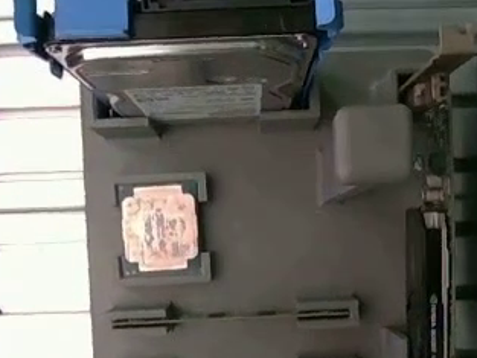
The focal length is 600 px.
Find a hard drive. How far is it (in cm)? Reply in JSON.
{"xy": [172, 55], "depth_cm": 22.0}
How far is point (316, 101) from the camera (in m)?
0.33
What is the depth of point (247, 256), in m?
0.36
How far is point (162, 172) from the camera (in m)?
0.36
